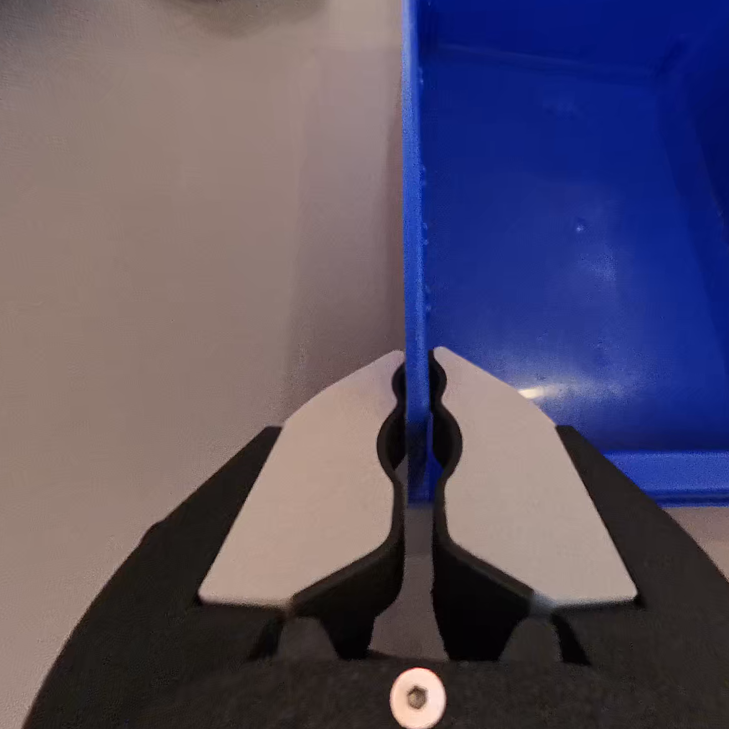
closest to lens, the spot at pixel (491,584) or the spot at pixel (531,132):
The spot at pixel (491,584).
closest to lens, the spot at pixel (601,598) or the spot at pixel (59,28):
The spot at pixel (601,598).
closest to lens, the spot at pixel (305,671) or the spot at pixel (484,406):
The spot at pixel (305,671).
3D dist the spot at pixel (305,671) to the spot at pixel (484,406):
0.063m.
